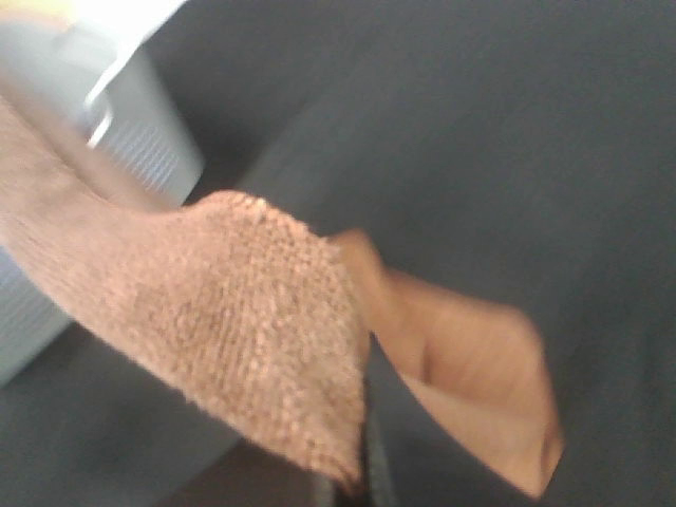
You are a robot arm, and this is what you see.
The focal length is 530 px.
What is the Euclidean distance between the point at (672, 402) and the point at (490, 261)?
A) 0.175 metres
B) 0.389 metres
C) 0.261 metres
A
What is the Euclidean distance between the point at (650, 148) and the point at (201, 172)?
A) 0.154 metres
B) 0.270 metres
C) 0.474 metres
C
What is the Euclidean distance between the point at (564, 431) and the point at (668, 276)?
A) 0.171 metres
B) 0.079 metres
A
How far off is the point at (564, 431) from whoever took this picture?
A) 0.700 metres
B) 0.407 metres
B
